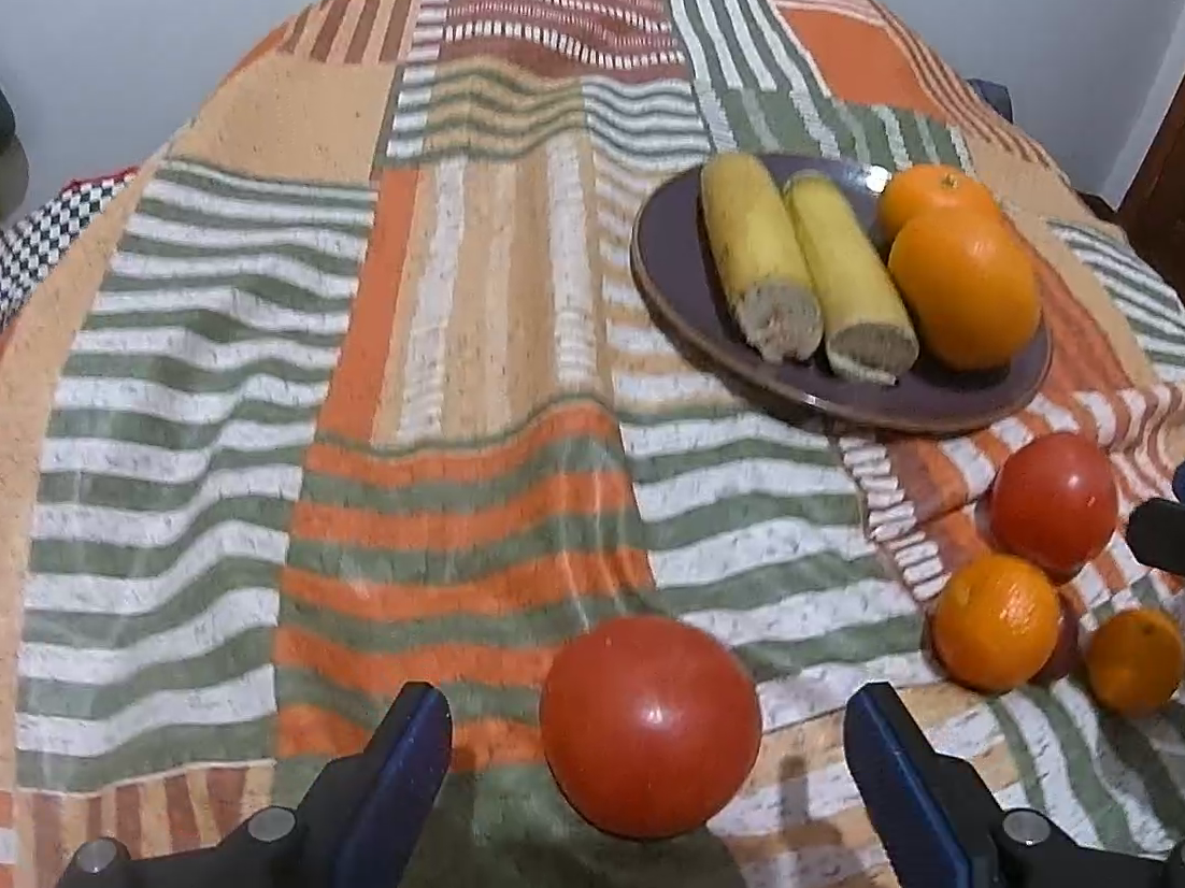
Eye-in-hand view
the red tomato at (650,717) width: 0.047m.
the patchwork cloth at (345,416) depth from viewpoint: 0.213m.
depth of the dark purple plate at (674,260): 0.259m.
